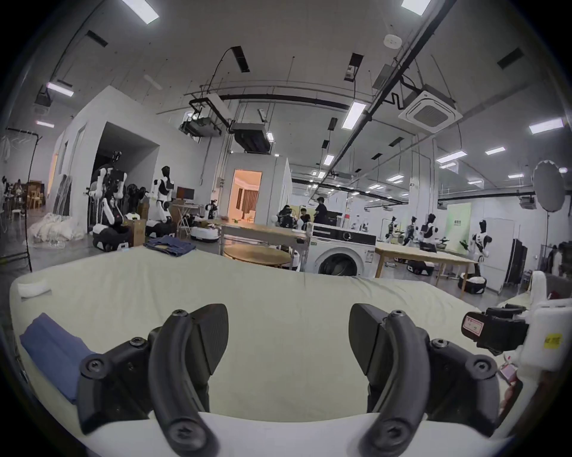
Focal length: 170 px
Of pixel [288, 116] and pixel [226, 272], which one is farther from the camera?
pixel [288, 116]
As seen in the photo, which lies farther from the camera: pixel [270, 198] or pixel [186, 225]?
pixel [270, 198]
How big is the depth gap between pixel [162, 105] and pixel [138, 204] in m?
1.02m
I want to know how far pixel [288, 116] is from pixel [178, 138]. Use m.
4.62m
